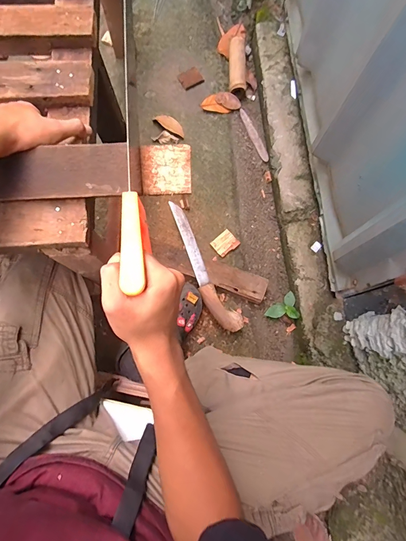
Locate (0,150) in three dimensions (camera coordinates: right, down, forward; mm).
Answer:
(-212, -126, 335)

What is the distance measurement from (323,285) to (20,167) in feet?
2.182

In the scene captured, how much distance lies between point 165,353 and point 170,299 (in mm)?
58

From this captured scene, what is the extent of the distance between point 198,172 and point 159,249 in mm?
266

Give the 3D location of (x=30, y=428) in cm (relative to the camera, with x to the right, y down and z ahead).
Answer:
(-22.8, 20.9, 42.2)

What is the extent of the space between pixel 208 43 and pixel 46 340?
1.016m

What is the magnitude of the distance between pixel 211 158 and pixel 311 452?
0.745 metres

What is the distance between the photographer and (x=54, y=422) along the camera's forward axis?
0.431 m

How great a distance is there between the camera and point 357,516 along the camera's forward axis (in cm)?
64.7

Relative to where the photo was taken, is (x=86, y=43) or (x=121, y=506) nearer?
(x=121, y=506)

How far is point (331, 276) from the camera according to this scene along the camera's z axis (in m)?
0.736

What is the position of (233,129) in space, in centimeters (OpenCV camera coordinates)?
(8.9, -41.5, 94.2)

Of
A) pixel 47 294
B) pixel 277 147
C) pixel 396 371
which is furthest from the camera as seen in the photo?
pixel 277 147

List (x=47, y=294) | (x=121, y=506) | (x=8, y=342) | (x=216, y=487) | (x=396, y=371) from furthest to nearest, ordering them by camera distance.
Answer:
1. (x=396, y=371)
2. (x=47, y=294)
3. (x=8, y=342)
4. (x=121, y=506)
5. (x=216, y=487)

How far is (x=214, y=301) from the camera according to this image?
2.457ft

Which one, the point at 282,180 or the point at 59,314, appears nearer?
the point at 59,314

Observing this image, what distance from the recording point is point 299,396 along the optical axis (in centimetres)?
50.3

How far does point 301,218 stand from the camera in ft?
2.680

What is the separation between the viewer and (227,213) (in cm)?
87.2

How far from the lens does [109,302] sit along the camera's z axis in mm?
300

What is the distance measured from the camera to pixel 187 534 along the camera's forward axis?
32.1 centimetres

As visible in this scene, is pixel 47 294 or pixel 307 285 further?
pixel 307 285

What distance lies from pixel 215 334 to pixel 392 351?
15.11 inches
